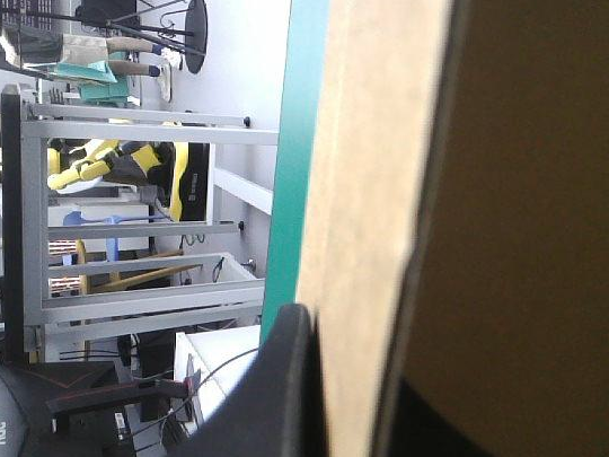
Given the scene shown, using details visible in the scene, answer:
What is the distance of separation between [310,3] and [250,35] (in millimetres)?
2357

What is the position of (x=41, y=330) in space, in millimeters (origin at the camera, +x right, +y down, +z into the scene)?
(-813, 312, 1778)

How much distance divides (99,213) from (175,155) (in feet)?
2.313

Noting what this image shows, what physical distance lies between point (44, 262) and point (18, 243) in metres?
0.153

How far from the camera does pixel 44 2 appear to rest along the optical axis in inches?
177.92

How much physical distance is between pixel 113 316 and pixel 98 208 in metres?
1.760

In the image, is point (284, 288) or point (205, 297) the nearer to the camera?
point (284, 288)

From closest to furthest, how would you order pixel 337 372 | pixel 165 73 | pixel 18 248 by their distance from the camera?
pixel 337 372 < pixel 18 248 < pixel 165 73

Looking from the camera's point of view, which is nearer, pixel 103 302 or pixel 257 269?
pixel 103 302

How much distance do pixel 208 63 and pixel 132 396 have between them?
2.345 metres

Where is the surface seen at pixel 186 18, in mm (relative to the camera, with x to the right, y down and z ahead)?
(-799, -1426, 3747)

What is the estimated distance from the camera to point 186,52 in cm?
368.9

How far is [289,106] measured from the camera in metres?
0.577

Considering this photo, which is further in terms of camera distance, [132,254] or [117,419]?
[132,254]

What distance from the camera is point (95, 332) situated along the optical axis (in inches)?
77.50

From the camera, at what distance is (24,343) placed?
67.51 inches

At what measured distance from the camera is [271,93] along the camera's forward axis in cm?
253.1

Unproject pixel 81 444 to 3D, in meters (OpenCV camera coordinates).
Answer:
(-0.568, 0.549, 1.485)

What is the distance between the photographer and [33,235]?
62.73 inches

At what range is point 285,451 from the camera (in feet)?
0.224

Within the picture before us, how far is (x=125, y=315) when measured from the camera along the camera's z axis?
1.999 meters

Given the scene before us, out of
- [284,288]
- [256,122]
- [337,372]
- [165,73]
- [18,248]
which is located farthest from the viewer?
[165,73]

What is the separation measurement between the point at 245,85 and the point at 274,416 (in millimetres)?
2866
